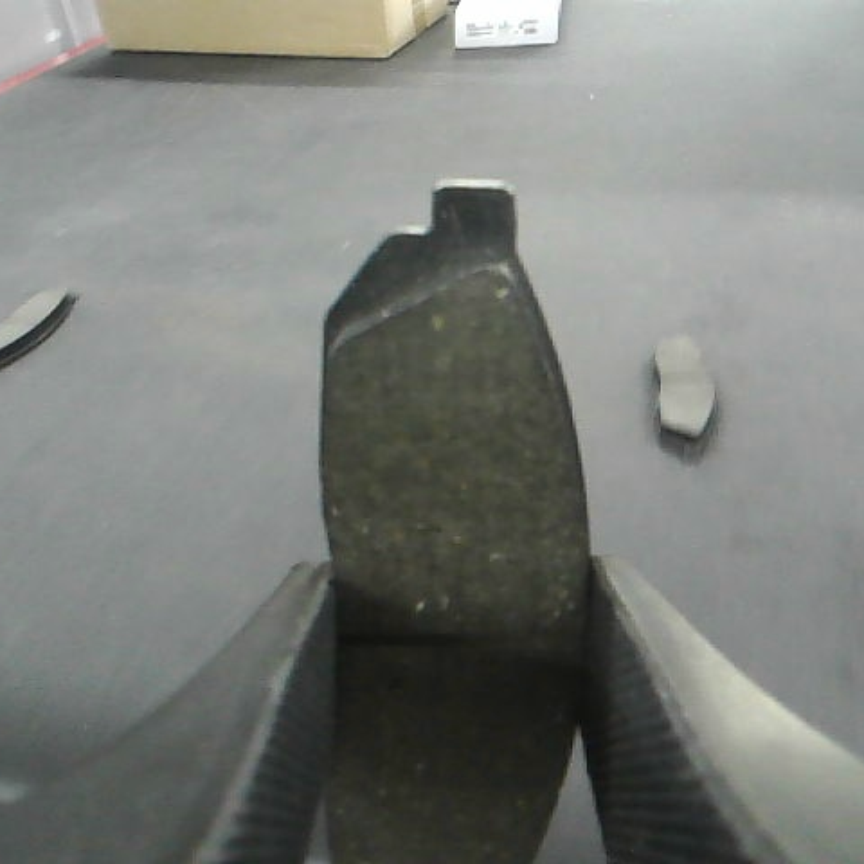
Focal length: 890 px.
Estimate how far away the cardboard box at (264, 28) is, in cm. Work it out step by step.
True span ≈ 47.8 cm
Opposite edges: (105, 28), (423, 28)
Span in the image = 423 − 105 = 318 px
Distance from the camera = focal length × true span ÷ span in the image = 890 × 47.8 ÷ 318 = 133.8 cm
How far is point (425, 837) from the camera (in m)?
0.12
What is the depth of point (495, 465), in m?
0.12
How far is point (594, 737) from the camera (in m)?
0.12
